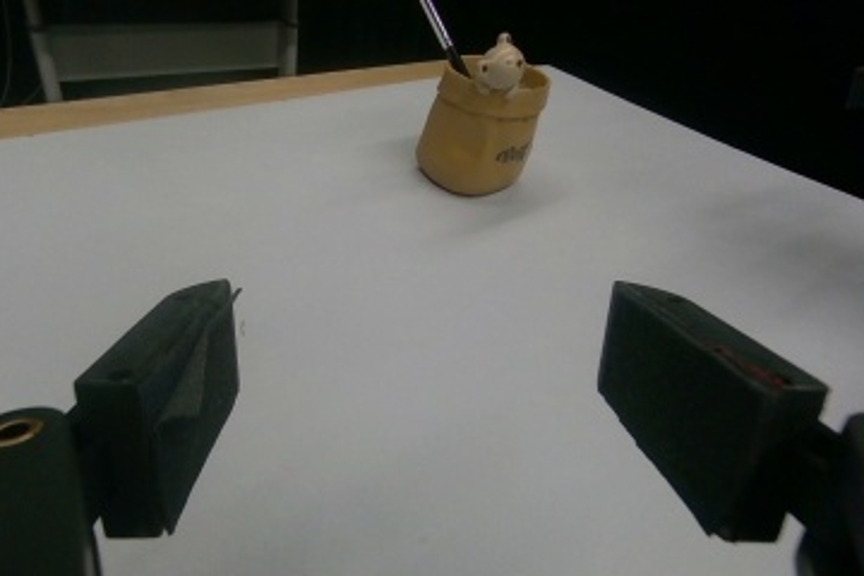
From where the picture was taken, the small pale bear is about 32 centimetres away.
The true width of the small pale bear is 3 centimetres.
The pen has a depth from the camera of 35 centimetres.
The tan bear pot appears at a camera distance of 36 centimetres.
